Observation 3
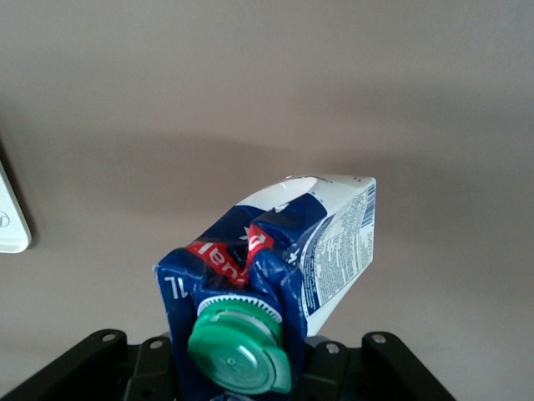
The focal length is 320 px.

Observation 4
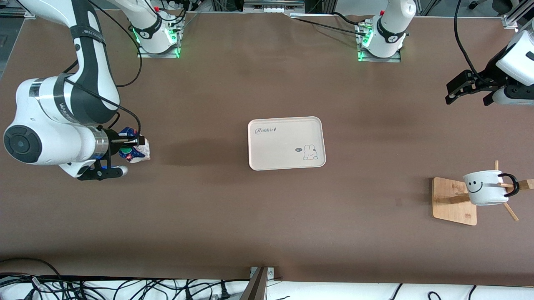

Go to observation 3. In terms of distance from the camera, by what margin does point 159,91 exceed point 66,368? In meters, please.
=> 0.24
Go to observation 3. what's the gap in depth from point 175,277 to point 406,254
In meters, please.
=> 0.31
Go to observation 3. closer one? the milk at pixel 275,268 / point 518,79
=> milk at pixel 275,268
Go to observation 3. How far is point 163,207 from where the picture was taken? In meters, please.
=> 0.41
